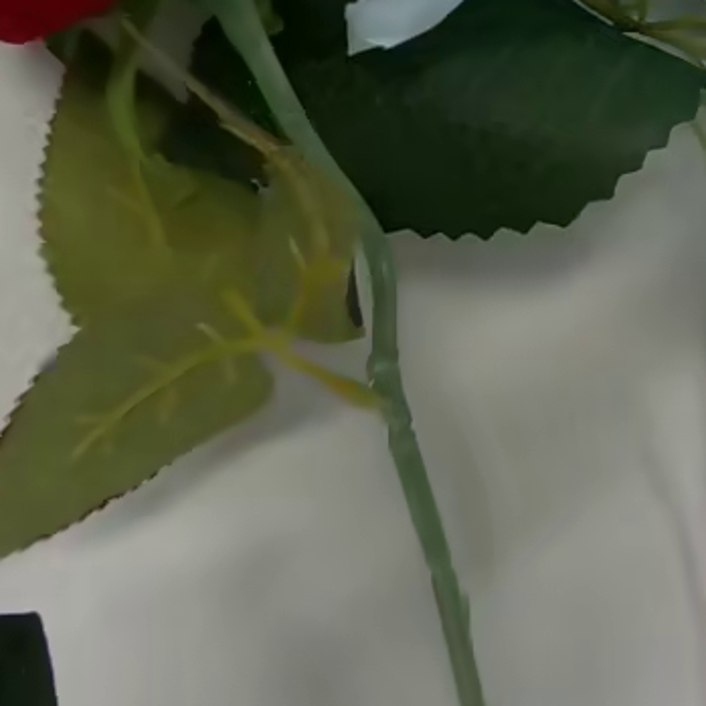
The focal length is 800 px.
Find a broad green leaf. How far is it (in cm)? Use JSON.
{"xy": [128, 397], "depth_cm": 16.4}
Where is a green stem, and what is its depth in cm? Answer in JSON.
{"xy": [231, 3], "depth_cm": 12.9}
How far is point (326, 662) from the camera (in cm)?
18.0
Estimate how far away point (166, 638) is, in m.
0.170
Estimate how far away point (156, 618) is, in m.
0.169
